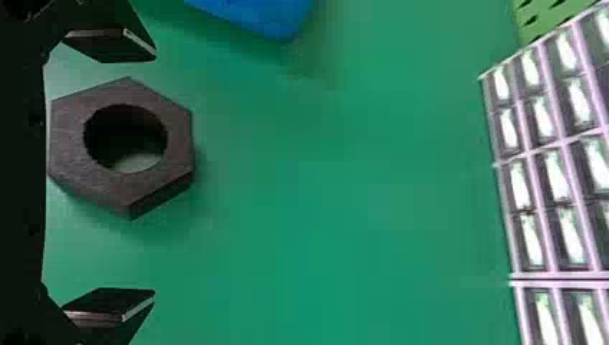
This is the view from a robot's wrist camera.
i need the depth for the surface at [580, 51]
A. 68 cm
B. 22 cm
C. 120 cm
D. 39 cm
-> D. 39 cm
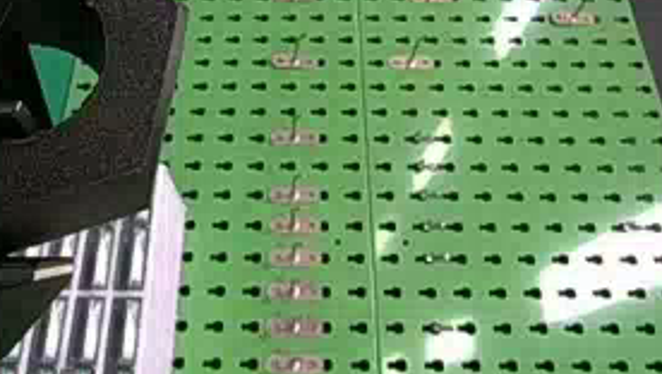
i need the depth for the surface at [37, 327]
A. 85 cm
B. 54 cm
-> B. 54 cm
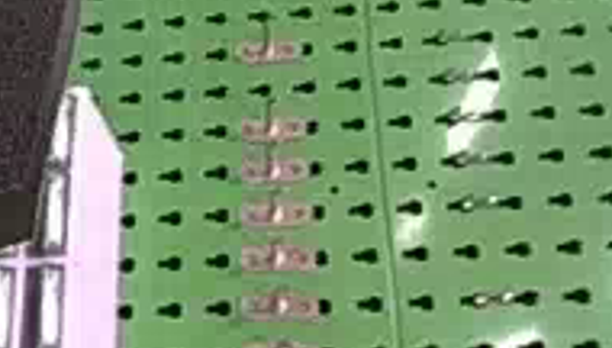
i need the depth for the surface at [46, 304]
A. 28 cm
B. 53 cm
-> B. 53 cm
